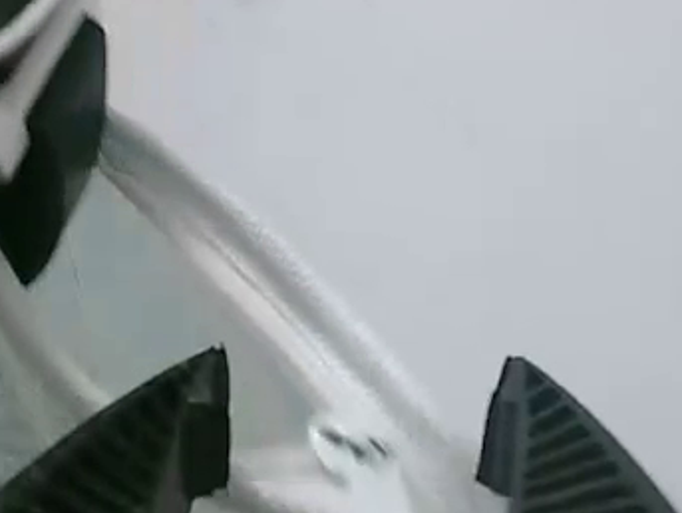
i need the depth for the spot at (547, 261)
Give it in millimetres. approximately 472 millimetres
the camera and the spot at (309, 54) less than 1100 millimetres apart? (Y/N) Y
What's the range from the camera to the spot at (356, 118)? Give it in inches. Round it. approximately 21 inches
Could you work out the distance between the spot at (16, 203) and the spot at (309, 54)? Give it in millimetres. approximately 404 millimetres
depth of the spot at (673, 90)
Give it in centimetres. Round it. approximately 43 centimetres
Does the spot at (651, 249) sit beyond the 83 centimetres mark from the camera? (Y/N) N
